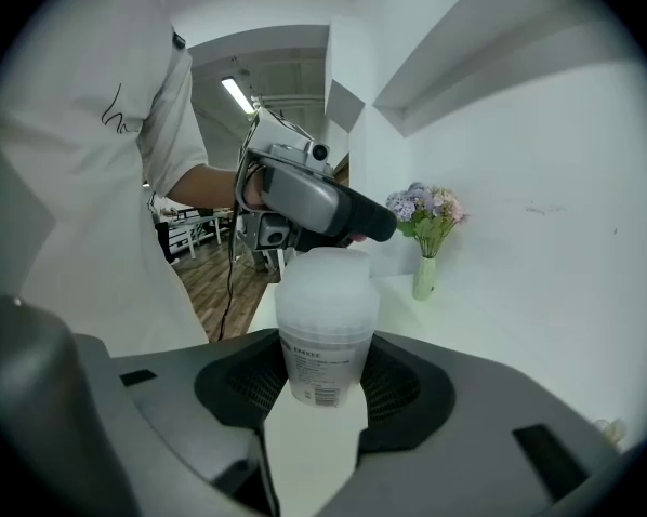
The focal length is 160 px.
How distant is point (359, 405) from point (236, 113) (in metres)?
5.30

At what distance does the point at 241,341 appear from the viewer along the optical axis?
70mm

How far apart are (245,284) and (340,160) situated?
2143 millimetres

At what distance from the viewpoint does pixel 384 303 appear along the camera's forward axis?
0.43 m

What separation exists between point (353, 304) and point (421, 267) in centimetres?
41.1

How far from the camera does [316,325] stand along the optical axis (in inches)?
2.67

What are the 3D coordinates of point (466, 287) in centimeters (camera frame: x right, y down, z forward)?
(41.8, 8.6, 38.5)

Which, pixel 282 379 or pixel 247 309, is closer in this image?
pixel 282 379

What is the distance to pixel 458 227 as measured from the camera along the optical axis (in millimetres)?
414

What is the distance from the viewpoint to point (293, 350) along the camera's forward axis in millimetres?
76

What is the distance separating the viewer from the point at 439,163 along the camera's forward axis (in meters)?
0.45

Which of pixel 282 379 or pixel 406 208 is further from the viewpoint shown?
pixel 406 208

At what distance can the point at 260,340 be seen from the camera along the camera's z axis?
0.244 ft

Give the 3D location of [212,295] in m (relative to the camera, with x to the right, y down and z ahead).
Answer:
(-1.584, 0.539, 2.063)

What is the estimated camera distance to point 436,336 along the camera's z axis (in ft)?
0.97

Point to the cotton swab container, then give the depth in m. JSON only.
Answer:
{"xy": [326, 326], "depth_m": 0.067}

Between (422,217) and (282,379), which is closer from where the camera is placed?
(282,379)

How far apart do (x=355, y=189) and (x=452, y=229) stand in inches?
24.04
